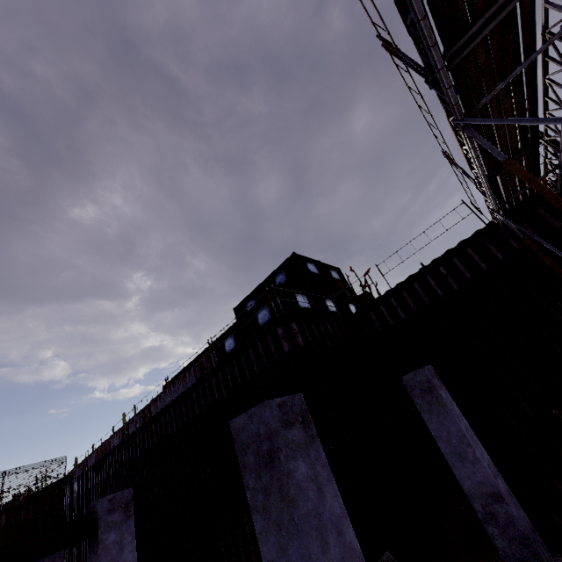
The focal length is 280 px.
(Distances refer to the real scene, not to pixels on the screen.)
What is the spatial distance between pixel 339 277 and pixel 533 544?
1453 centimetres

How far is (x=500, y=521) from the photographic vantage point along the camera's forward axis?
5.13 metres

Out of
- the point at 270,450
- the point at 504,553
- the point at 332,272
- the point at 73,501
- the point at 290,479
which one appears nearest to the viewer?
the point at 290,479

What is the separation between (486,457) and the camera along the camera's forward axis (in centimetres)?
571

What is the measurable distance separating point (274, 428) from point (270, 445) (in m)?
0.15

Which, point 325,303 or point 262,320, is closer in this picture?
point 262,320

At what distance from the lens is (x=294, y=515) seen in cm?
236

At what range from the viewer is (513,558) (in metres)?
4.95

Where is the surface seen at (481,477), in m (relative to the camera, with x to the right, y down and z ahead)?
(3.86, 3.77, 5.40)

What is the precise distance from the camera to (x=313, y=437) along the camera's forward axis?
2.95 meters

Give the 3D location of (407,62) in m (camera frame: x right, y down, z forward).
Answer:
(2.02, -3.48, 4.48)

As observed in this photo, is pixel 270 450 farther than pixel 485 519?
No

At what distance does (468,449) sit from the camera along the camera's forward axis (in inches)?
221

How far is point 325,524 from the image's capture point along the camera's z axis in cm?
244

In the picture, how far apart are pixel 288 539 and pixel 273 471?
49 cm

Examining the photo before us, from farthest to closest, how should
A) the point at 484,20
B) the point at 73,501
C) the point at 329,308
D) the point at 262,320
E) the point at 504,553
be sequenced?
the point at 73,501 > the point at 329,308 > the point at 262,320 > the point at 504,553 > the point at 484,20

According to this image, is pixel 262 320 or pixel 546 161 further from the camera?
pixel 262 320

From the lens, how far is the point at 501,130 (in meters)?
5.64

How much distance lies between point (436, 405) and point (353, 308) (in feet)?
36.0

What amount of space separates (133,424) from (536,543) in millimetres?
22990

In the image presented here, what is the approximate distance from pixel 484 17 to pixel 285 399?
536 centimetres

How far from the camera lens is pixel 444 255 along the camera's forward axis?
9.84 m

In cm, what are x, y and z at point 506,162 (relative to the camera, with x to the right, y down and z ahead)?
(301, -159, 376)
